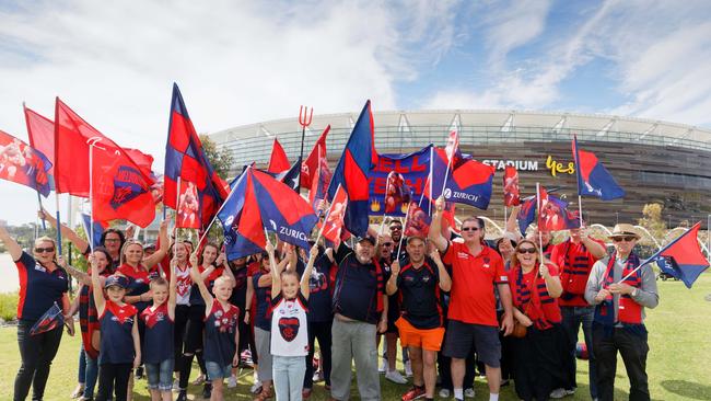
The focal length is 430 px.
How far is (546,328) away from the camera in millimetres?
5207

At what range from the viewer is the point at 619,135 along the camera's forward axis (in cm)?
5953

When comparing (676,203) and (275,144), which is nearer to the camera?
(275,144)

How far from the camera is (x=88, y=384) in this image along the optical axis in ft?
17.5

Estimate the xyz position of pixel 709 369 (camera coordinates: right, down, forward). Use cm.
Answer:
(555, 265, 668)

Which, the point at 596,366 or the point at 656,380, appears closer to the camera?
the point at 596,366

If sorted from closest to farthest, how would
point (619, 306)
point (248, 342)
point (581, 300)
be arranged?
point (619, 306)
point (581, 300)
point (248, 342)

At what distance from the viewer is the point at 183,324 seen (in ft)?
18.9

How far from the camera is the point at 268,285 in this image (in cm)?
563

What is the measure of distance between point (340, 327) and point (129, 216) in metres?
3.07

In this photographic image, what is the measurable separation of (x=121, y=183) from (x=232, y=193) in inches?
58.8

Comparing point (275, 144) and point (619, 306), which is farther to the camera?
point (275, 144)

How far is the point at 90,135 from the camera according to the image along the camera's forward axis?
5398mm

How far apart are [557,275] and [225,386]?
4745 millimetres

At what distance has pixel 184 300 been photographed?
18.8 ft

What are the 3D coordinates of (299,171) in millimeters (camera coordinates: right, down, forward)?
(-890, -458, 6730)

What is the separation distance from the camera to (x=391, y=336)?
20.7 feet

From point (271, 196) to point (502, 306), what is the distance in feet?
10.4

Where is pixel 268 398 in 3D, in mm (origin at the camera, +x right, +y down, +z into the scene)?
(-1126, 2556, 5516)

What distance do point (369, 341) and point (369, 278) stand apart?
0.75 m

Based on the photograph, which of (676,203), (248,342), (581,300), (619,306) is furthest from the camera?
(676,203)

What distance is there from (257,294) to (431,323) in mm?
2350

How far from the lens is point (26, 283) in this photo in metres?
4.86
